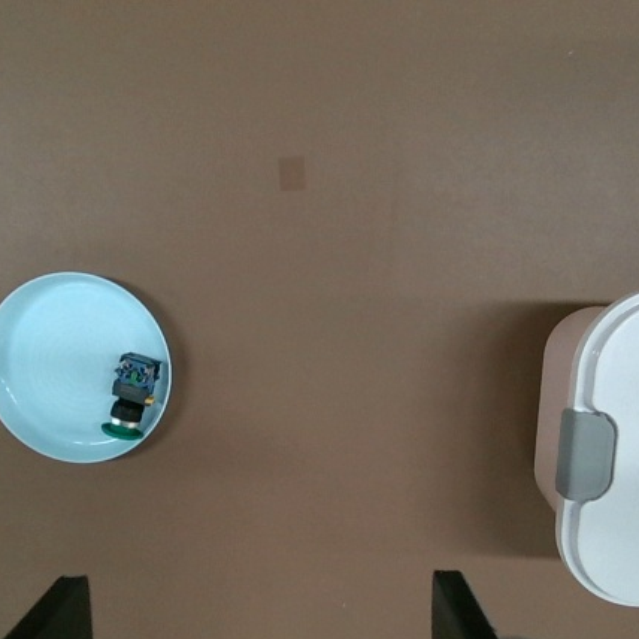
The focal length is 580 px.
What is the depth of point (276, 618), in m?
0.603
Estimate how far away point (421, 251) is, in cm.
53.5
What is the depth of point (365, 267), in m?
0.540
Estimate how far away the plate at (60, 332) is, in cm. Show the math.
Actual span: about 18.3 cm
Opposite edges: (76, 273), (76, 462)
Apparent span = 462 - 273 = 189 px
Depth = focal length * actual span / apparent span = 580 * 18.3 / 189 = 56.2 cm
